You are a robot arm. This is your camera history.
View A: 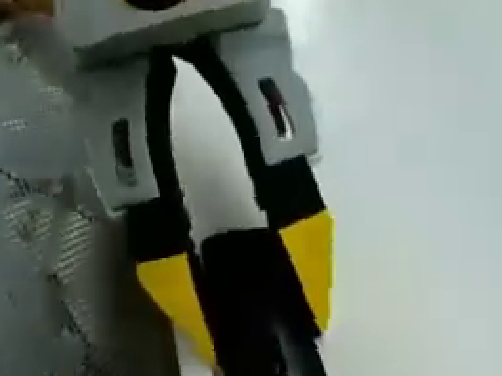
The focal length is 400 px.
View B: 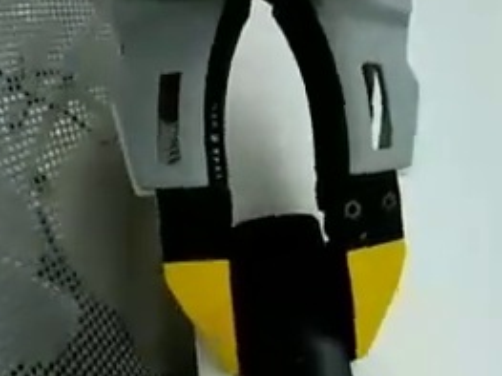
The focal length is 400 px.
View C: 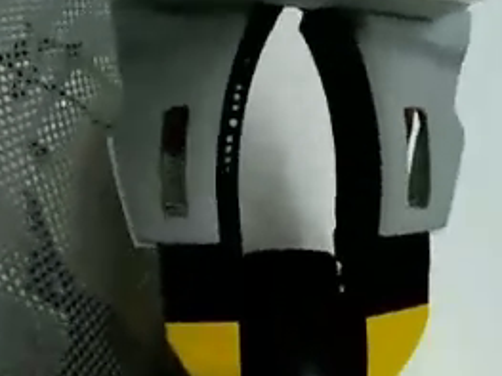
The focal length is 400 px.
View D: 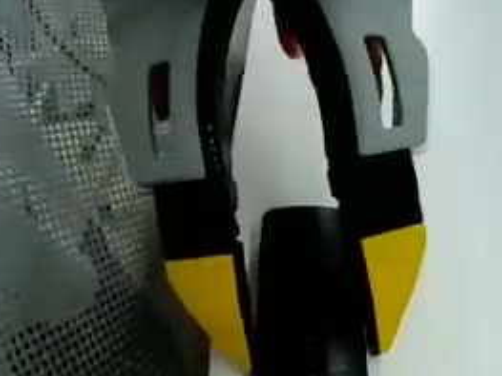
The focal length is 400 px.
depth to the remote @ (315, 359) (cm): 11.6
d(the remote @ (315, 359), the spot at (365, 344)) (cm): 2.3
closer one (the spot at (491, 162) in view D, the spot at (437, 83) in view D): spot at (491, 162) in view D
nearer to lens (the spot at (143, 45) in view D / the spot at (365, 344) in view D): spot at (143, 45) in view D
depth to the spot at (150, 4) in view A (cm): 11.3
